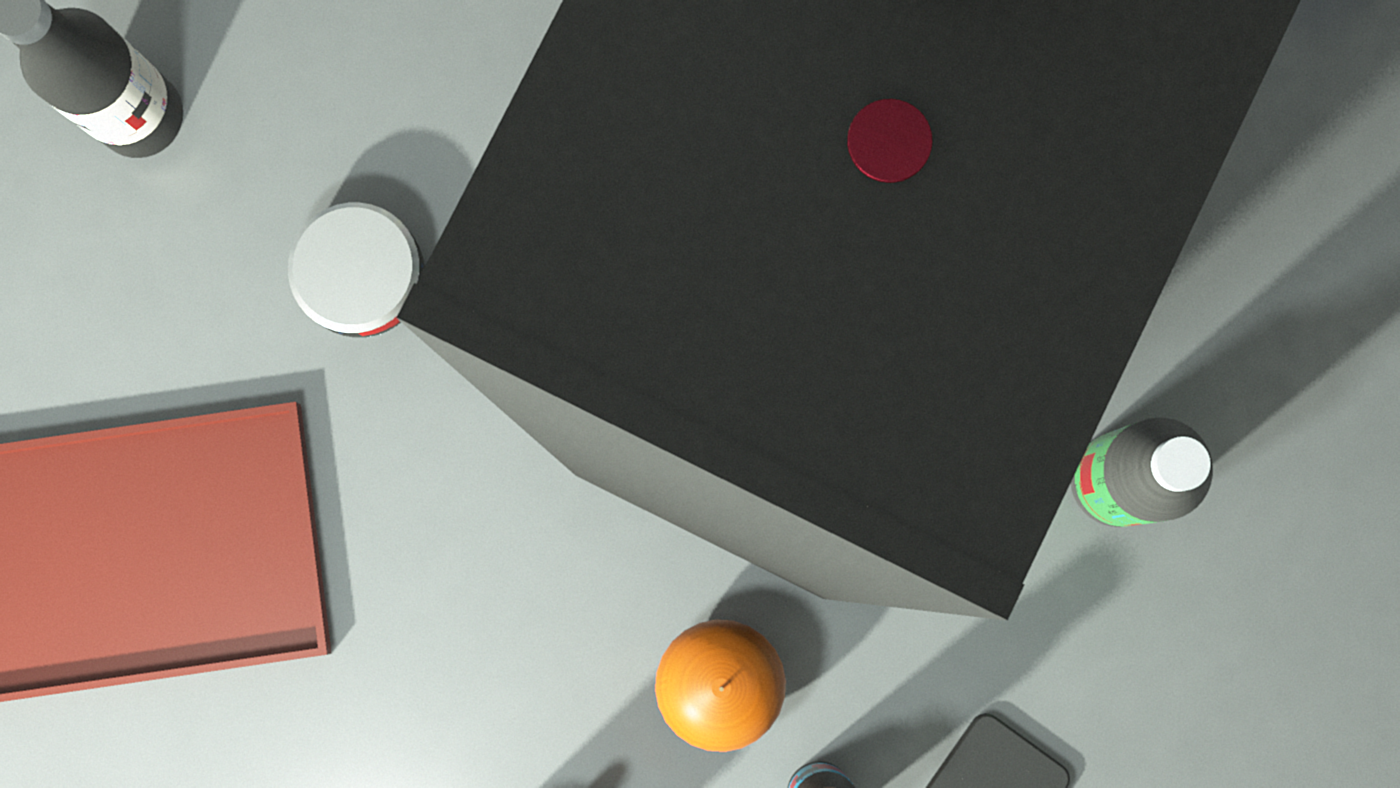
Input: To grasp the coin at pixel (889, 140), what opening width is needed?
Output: About 23 mm across.
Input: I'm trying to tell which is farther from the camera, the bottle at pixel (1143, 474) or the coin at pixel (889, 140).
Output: The bottle is further.
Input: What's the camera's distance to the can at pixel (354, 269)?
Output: Roughly 1212 mm from the viewpoint.
